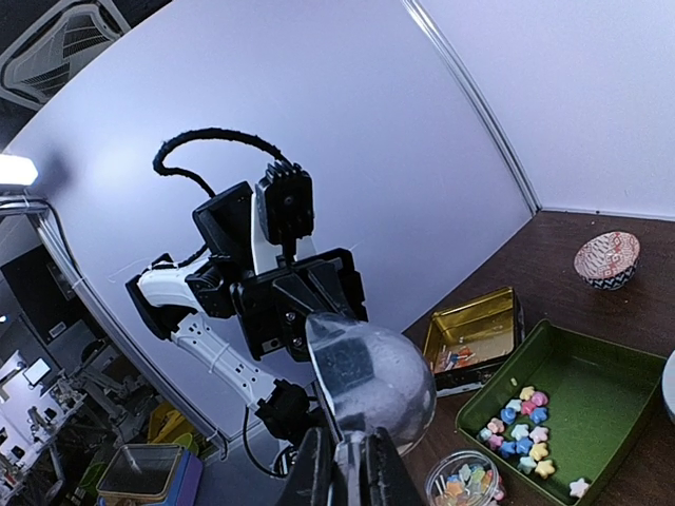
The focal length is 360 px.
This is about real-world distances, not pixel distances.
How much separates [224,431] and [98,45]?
2584 millimetres

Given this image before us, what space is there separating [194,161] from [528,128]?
2.469 ft

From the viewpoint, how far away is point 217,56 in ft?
2.179

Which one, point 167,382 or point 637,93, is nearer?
point 637,93

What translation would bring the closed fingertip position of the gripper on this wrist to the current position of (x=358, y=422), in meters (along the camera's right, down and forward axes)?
(0.003, -0.002, 0.009)

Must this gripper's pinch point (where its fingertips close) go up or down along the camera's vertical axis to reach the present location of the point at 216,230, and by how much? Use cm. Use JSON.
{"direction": "up", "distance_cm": 7.3}

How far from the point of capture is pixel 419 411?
0.113 m

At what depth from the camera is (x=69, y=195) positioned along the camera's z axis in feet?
2.058

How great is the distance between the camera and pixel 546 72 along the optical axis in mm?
572

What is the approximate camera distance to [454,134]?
0.811 meters

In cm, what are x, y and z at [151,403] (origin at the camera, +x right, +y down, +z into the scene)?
(-75.2, 60.1, 118.2)

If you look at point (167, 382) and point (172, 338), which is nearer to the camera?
point (172, 338)

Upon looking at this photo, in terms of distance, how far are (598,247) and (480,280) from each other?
0.288 meters

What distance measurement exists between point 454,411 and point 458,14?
2.650 ft

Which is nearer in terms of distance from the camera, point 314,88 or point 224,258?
point 224,258

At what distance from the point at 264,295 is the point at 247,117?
1.858ft

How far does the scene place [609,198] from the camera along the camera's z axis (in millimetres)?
618

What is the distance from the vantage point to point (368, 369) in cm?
11.8

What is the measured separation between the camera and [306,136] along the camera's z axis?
73.3 centimetres

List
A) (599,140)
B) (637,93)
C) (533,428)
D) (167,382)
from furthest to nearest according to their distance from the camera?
(167,382) > (599,140) > (637,93) > (533,428)

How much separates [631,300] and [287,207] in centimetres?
51.5

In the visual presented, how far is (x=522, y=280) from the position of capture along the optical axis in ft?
2.127

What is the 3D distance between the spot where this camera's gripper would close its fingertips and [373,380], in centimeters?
2.6

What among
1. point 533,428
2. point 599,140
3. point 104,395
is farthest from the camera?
point 104,395

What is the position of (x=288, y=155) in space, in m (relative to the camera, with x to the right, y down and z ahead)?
(-0.114, -0.199, 0.729)

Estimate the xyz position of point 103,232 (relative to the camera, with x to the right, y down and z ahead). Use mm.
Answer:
(-518, -39, 658)

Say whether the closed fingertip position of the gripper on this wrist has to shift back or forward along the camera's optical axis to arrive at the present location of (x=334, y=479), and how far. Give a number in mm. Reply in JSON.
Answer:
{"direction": "back", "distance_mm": 20}
